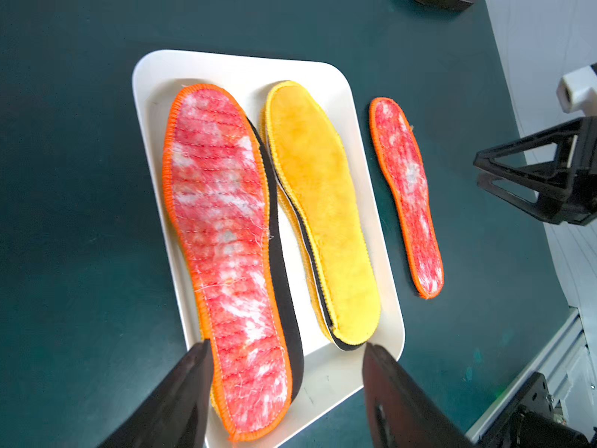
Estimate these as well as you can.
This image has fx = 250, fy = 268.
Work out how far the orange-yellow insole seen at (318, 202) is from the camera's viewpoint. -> 8.7 inches
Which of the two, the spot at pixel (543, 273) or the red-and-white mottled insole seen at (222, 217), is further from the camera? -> the spot at pixel (543, 273)
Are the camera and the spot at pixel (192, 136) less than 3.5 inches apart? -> no
